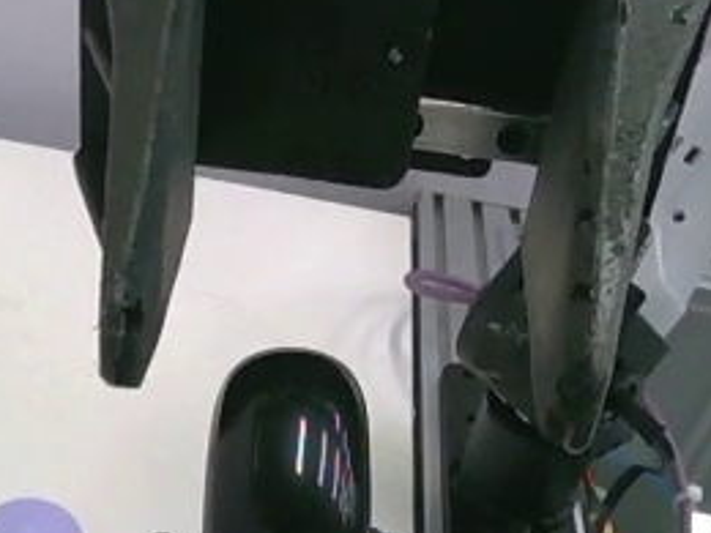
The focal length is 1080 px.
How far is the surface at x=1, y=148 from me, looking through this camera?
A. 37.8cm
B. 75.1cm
B. 75.1cm

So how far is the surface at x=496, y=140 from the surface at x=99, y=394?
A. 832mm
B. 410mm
B. 410mm

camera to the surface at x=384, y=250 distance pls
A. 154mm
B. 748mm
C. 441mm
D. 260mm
B. 748mm

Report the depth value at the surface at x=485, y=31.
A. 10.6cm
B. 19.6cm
B. 19.6cm

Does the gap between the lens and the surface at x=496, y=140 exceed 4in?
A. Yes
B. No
A. Yes

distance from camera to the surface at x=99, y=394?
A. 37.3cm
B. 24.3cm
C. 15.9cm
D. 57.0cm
D. 57.0cm

